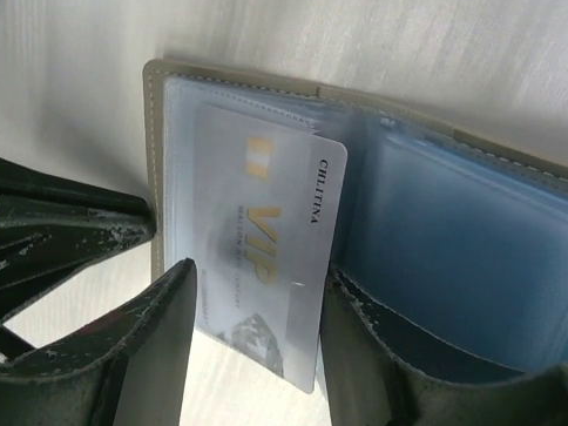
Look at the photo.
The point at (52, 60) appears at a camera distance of 6.7 inches.
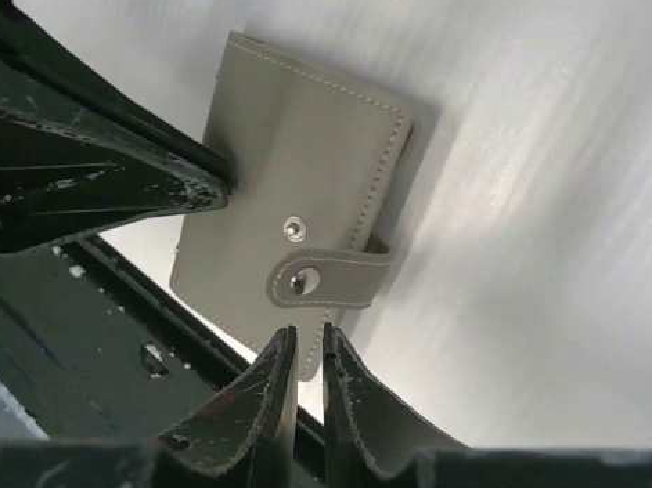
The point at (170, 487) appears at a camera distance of 1.4 inches.
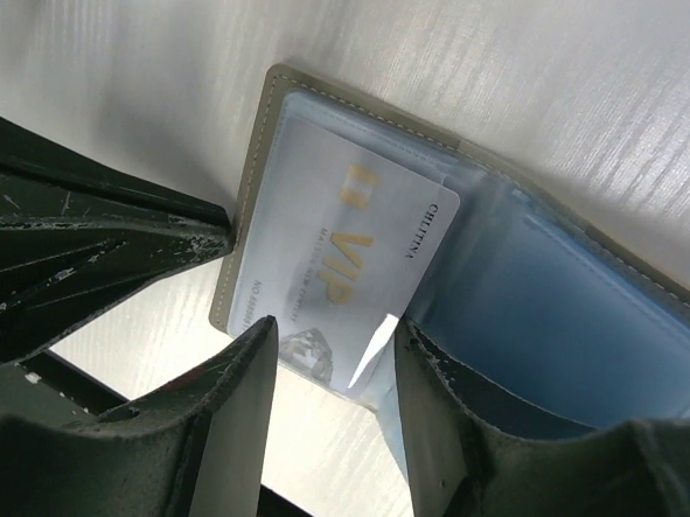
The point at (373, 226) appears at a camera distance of 5.4 inches.
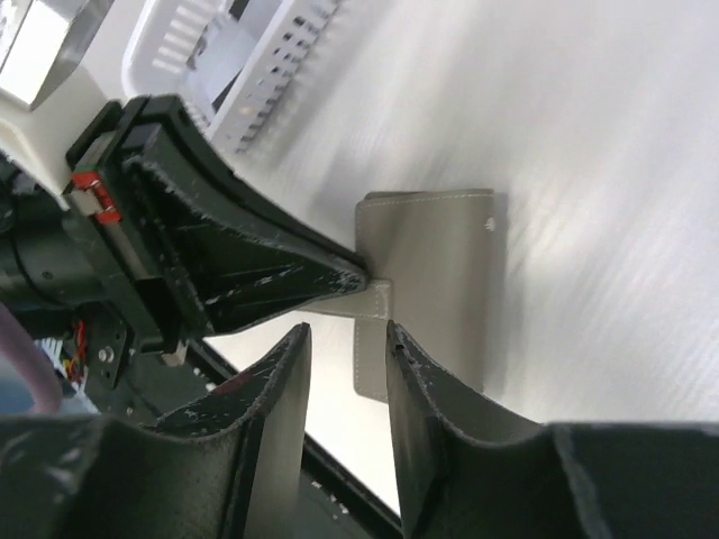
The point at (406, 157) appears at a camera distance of 9.1 inches.
